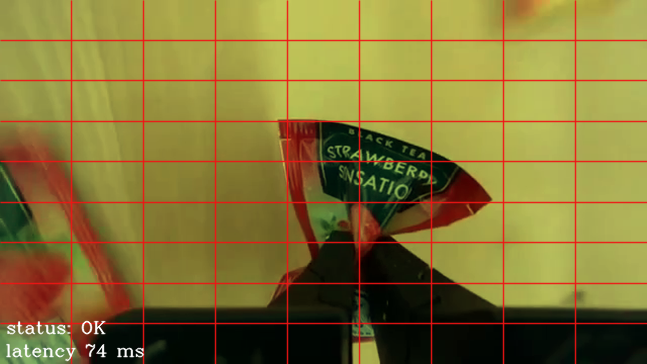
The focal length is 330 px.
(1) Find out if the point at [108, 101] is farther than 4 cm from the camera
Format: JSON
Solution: {"result": true}
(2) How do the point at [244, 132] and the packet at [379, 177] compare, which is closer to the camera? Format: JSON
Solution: {"result": "packet at [379, 177]"}
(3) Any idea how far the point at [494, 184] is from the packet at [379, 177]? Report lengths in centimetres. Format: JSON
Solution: {"result_cm": 8.8}
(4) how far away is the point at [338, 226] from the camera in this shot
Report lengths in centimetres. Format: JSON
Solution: {"result_cm": 9.8}
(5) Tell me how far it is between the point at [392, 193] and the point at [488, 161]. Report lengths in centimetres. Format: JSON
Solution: {"result_cm": 8.3}
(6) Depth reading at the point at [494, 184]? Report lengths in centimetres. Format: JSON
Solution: {"result_cm": 15.4}
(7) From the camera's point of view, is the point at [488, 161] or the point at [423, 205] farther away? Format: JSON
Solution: {"result": "point at [488, 161]"}
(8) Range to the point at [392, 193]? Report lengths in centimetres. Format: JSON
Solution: {"result_cm": 9.3}
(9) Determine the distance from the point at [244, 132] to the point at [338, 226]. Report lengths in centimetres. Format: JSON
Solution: {"result_cm": 5.0}
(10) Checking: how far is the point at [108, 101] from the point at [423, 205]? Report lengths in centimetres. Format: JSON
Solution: {"result_cm": 10.5}
